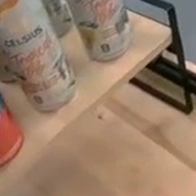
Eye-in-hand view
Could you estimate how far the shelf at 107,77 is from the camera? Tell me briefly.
That's 486 millimeters.
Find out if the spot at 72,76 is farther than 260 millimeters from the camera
Yes
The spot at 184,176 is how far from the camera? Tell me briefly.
Close to 545 millimeters.
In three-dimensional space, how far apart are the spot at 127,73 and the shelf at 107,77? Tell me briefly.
About 23 millimeters apart.
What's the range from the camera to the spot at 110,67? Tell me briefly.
It's 497 millimeters away.
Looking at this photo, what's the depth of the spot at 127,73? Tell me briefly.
Looks like 488 millimeters.
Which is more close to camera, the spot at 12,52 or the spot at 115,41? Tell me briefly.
the spot at 12,52
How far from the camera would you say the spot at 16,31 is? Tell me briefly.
The spot at 16,31 sits about 394 millimeters away.
